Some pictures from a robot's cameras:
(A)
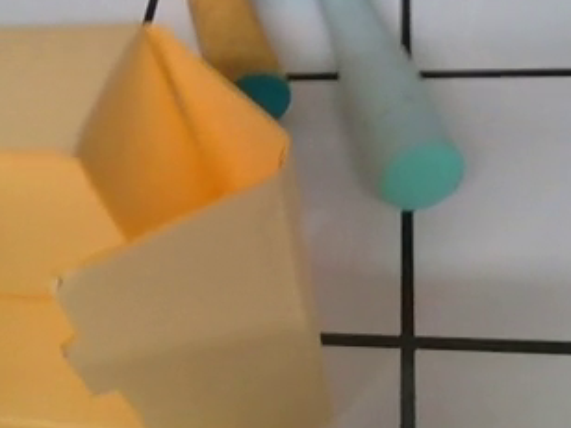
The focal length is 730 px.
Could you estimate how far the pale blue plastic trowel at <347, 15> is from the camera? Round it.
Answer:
~25 cm
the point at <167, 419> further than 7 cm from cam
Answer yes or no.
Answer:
yes
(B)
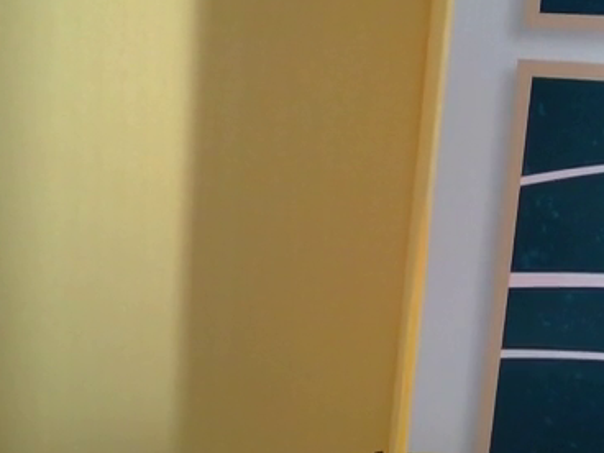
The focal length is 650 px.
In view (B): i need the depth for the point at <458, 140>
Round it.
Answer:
~45 cm
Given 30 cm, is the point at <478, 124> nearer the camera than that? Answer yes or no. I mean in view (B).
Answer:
no
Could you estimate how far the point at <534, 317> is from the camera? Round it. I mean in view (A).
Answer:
~20 cm
